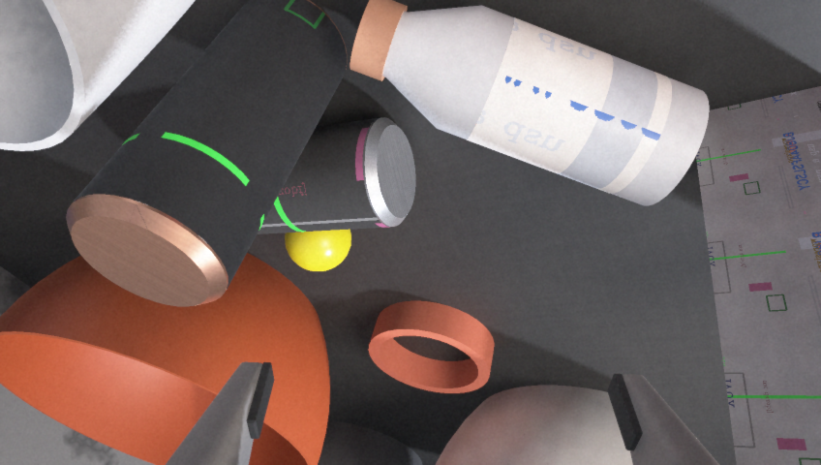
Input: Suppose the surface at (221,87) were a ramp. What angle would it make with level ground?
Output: roughly 90°
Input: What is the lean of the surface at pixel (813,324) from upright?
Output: roughly 0°
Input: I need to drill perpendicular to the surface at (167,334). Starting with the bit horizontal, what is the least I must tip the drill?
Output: roughly 5°
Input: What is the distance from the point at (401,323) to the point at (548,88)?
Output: roughly 23 centimetres
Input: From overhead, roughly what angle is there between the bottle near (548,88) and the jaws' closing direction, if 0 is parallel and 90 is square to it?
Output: roughly 13°
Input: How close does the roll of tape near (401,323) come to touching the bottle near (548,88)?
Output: roughly 18 centimetres
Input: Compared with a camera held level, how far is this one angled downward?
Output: roughly 39°
